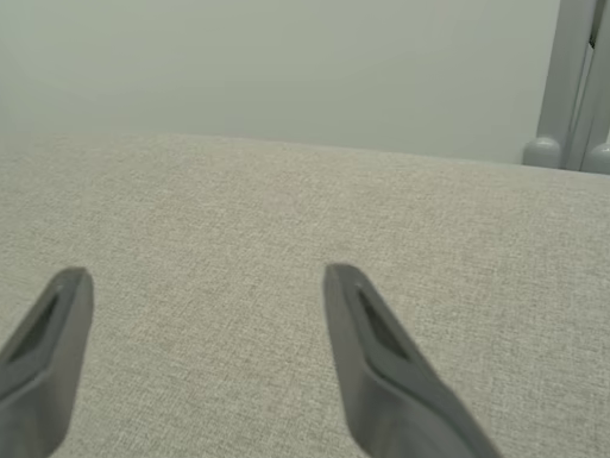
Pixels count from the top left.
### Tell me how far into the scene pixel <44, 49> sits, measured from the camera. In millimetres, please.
About 948 millimetres from the camera.

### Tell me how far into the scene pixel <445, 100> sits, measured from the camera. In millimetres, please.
About 781 millimetres from the camera.

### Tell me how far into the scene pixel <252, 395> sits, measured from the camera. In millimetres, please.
About 255 millimetres from the camera.

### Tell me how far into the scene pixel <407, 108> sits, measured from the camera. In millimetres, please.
About 801 millimetres from the camera.

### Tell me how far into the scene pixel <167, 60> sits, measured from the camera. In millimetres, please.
About 882 millimetres from the camera.

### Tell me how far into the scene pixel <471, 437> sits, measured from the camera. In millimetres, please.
About 78 millimetres from the camera.

